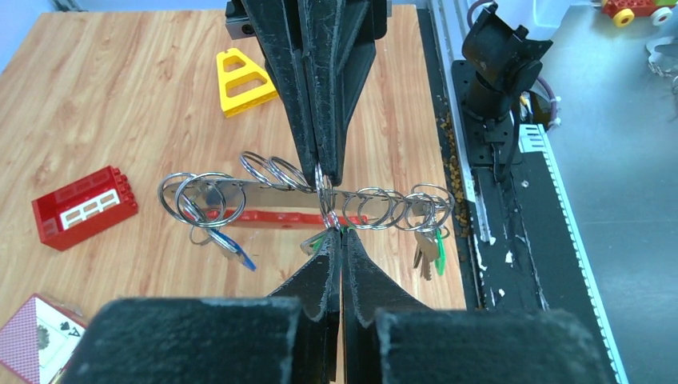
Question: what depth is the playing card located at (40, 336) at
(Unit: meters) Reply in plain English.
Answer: Around 0.355m.

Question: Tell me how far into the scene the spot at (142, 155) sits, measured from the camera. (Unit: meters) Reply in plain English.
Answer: It's about 0.486m away.

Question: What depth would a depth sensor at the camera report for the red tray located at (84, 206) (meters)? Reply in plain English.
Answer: Depth: 0.446m.

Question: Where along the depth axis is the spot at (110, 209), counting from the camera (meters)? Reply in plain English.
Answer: Its depth is about 0.416m.

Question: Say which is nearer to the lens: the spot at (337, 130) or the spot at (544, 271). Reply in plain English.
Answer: The closer one is the spot at (337, 130).

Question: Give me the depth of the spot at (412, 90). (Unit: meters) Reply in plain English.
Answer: The spot at (412, 90) sits about 0.537m away.

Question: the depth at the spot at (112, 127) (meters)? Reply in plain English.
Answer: Maybe 0.512m.

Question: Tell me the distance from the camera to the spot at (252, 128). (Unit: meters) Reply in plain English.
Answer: Roughly 0.506m.

